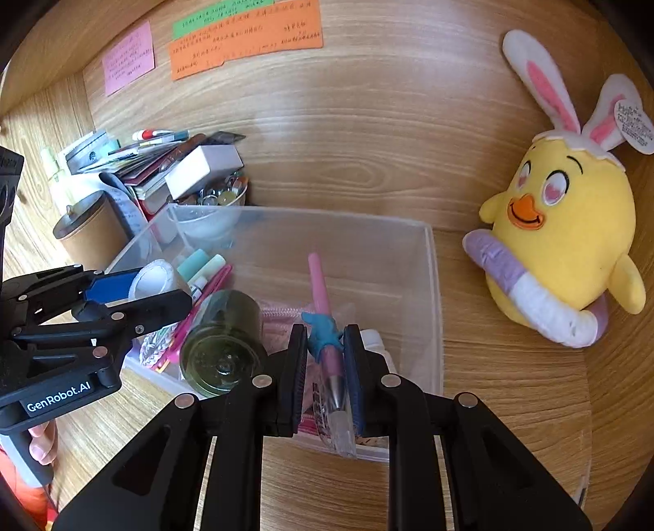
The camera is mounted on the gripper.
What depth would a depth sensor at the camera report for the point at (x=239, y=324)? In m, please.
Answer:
0.103 m.
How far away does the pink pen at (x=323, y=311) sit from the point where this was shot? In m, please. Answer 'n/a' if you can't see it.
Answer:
0.139 m.
